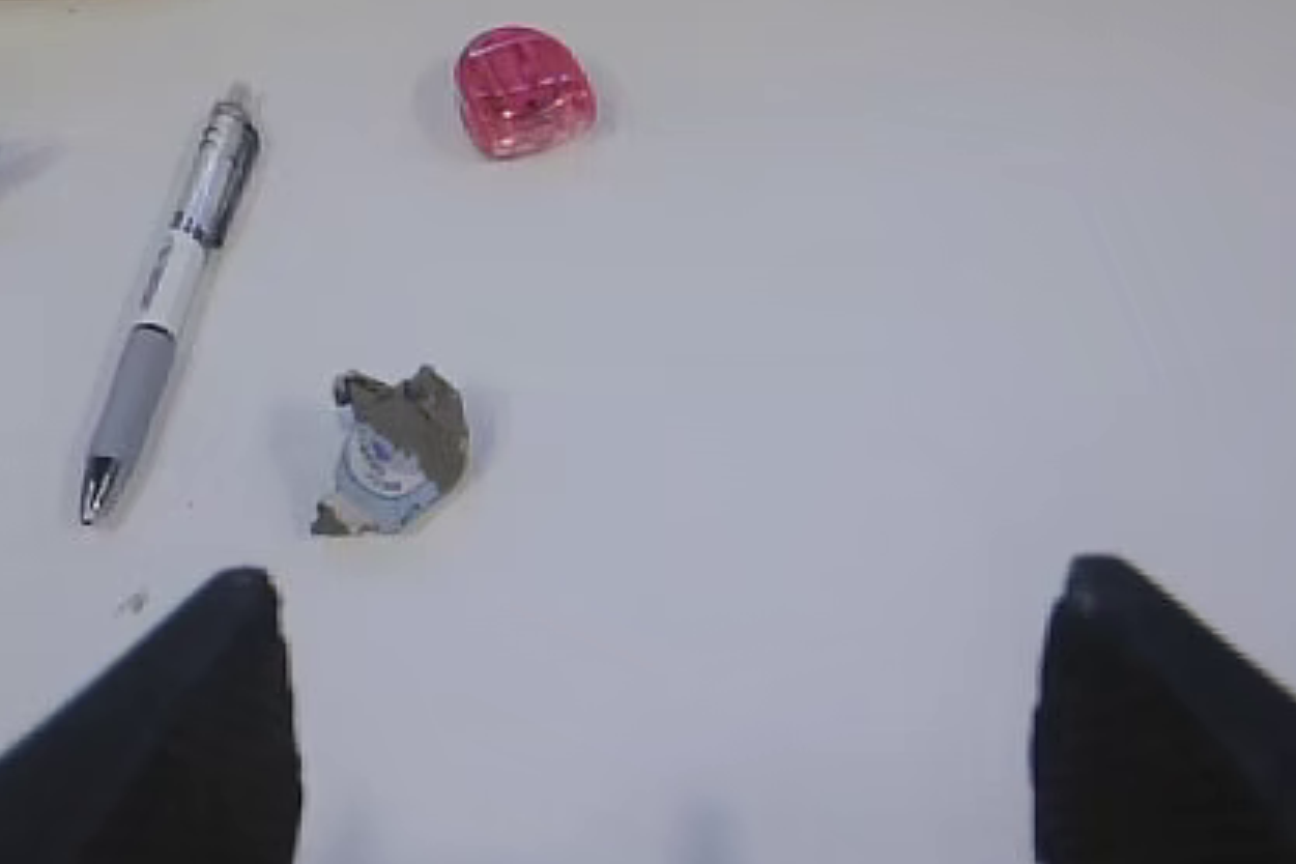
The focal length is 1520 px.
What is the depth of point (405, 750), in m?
0.341
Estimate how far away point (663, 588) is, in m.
0.364
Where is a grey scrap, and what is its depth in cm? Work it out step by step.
Position in the image: (396, 445)
Opposite edges: (391, 383), (391, 533)
Size in pixels = 533 - 383 = 150 px
Actual size: about 3.7 cm
Depth = focal length * actual size / size in pixels = 1520 * 3.7 / 150 = 37.5 cm
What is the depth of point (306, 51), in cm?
48.0
